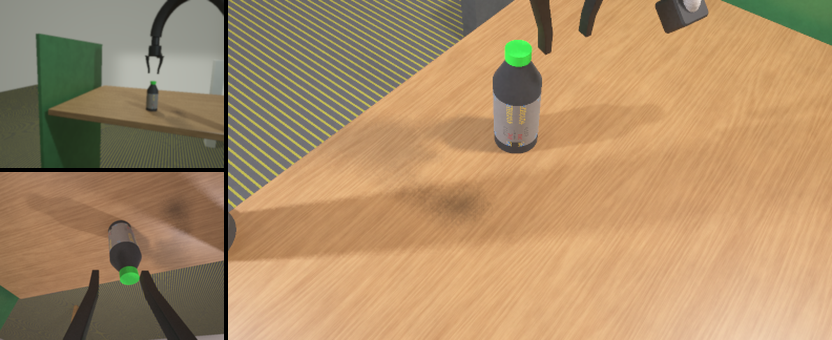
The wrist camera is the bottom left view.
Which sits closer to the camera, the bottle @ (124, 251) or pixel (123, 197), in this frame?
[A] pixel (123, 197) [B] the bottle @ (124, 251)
B
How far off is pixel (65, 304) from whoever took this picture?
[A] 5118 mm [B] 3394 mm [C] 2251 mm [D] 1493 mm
C
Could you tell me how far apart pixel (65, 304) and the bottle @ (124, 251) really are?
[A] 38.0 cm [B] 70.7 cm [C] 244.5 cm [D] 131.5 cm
C
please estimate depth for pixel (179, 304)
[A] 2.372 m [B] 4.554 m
A
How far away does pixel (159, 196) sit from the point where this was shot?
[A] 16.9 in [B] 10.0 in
B
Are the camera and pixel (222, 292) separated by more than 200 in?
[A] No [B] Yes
A
